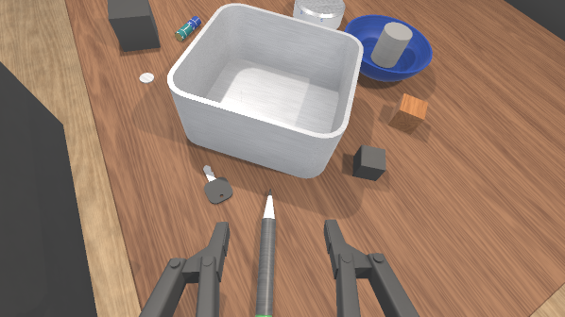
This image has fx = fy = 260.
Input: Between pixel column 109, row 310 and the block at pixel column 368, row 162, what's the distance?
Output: roughly 89.2 centimeters
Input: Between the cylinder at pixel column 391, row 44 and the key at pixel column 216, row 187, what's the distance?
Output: roughly 31.5 centimeters
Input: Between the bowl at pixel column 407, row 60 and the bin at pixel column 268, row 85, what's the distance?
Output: roughly 22.6 centimeters
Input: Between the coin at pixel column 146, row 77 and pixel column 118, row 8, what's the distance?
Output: roughly 9.7 centimeters
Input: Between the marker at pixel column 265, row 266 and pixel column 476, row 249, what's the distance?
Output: roughly 23.0 centimeters
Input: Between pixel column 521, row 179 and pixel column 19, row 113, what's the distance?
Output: roughly 118.8 centimeters
